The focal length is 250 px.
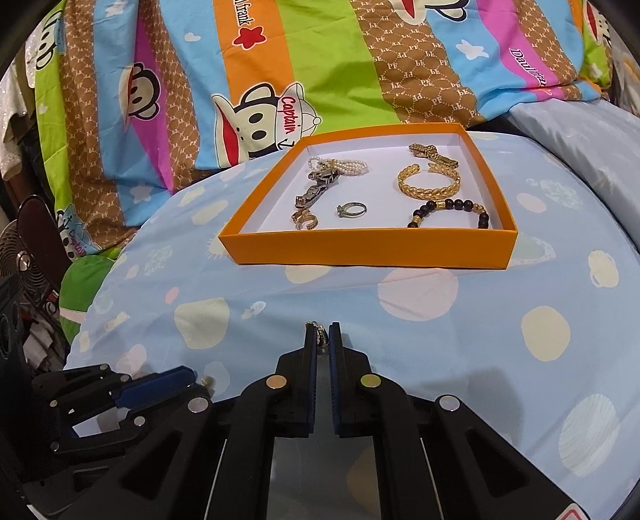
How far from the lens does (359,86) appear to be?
1.215ft

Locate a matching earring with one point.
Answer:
(321, 335)

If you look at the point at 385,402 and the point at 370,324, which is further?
the point at 370,324

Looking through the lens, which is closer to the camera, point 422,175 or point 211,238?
point 422,175

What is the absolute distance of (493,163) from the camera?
0.691 ft

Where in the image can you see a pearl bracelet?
[343, 164]

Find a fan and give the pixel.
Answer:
(16,257)

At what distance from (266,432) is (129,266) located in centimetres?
34.9

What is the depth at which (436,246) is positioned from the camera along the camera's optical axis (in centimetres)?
13.4

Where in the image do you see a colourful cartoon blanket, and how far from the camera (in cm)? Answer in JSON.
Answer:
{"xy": [282, 69], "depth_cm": 37.5}

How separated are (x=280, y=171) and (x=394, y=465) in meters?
0.275

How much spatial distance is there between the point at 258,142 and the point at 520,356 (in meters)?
0.466

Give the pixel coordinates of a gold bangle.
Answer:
(428,182)

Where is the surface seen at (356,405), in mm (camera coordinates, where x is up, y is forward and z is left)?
(-44, 68, -11)

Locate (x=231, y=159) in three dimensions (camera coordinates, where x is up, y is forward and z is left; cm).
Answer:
(20.0, 45.2, 17.6)

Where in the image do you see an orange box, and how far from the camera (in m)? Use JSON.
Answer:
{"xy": [369, 245], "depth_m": 0.149}

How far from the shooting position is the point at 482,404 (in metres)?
0.085

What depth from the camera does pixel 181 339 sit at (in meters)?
0.167

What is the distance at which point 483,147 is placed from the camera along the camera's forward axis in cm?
23.9

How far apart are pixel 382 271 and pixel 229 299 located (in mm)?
111

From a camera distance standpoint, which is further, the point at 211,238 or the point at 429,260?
the point at 211,238

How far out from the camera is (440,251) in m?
0.135

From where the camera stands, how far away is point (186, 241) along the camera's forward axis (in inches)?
10.62
